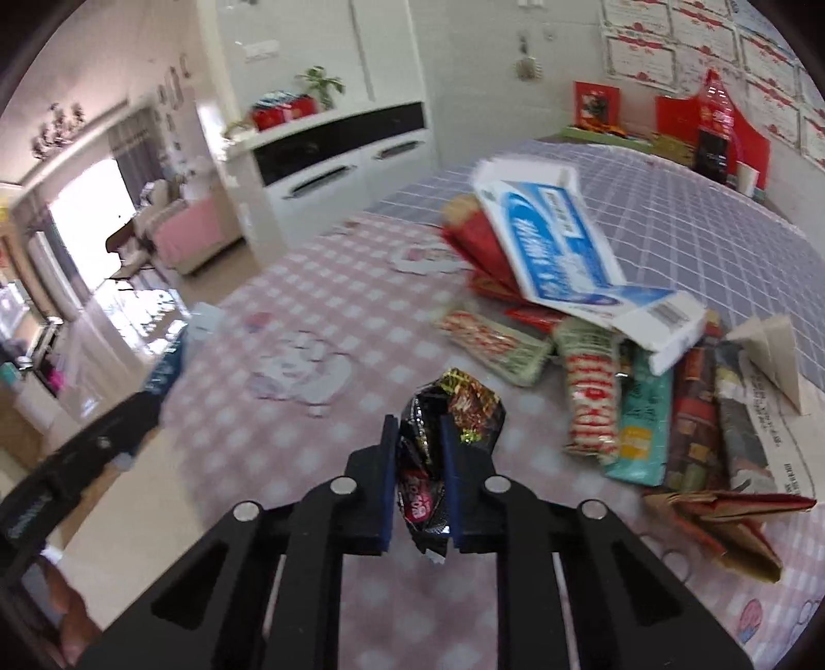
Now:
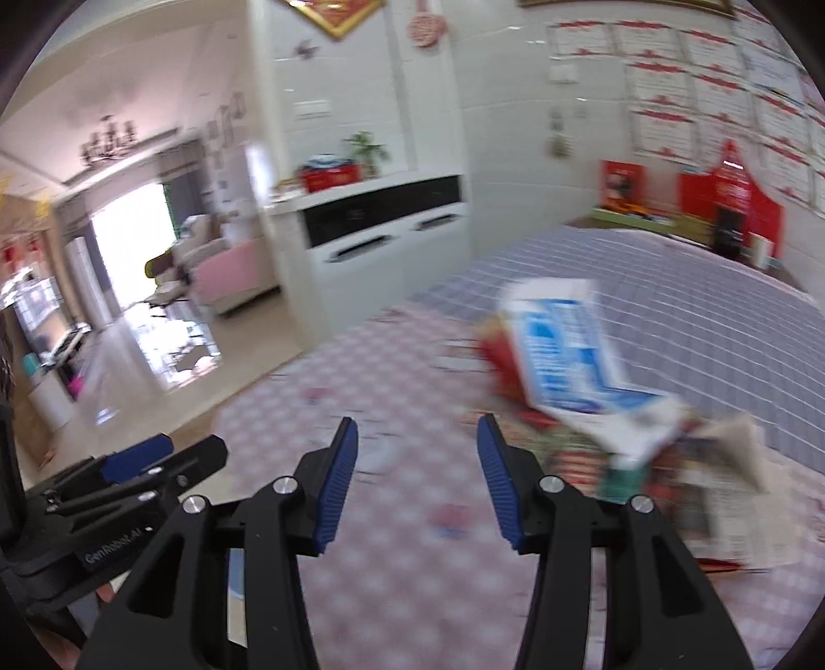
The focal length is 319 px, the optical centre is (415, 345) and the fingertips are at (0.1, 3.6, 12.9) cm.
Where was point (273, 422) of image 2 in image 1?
[213, 360]
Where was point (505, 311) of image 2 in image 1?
[482, 191]
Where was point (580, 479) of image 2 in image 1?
[595, 391]
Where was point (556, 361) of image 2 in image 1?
[547, 248]
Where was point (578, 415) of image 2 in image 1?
[583, 305]
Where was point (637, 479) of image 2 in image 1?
[663, 391]
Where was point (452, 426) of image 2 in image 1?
[423, 336]
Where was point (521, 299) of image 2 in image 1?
[499, 180]
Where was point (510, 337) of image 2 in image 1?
[492, 218]
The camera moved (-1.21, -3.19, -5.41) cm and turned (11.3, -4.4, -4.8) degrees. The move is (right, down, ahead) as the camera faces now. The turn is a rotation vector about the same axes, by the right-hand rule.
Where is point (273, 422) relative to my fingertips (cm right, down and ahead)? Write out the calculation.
In image 1: (213, 360)
Lens distortion: too large to triangulate
Depth ≈ 28.6 cm
Right of the camera ≈ -14.1 cm
Down from the camera ≈ 7.7 cm
Offset = (right, down, depth) − fingertips = (-14.1, 7.7, 28.6) − (0.1, 3.6, 12.9) = (-14.2, 4.1, 15.7) cm
Between the fingers? no
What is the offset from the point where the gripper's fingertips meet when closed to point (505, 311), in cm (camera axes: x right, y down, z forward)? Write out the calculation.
In image 1: (482, 191)
Lens distortion: too large to triangulate
Depth ≈ 25.9 cm
Right of the camera ≈ 7.6 cm
Down from the camera ≈ -2.8 cm
Offset = (right, down, depth) − fingertips = (7.6, -2.8, 25.9) − (0.1, 3.6, 12.9) = (7.5, -6.4, 13.0) cm
Between the fingers? no
